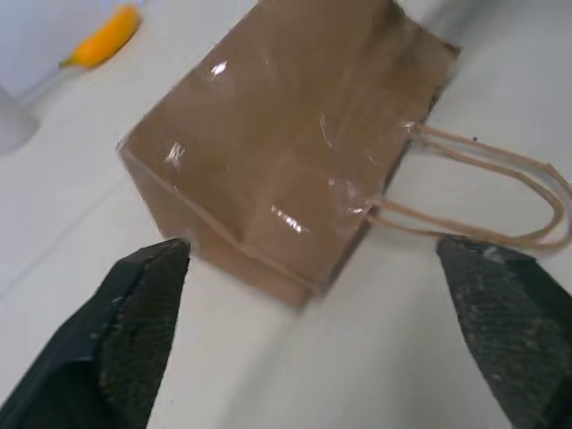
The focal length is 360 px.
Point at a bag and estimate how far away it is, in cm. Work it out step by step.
Position in the image: (264, 156)
Opposite edges: (195, 68), (387, 183)
Apparent span = sqrt((387 - 195)^2 + (183 - 68)^2) = 224 px
Real span ≈ 12.9 cm
Depth = focal length * real span / apparent span = 360 * 12.9 / 224 = 20.7 cm
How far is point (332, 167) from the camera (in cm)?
21.2
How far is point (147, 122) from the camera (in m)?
0.176
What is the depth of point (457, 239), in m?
0.094
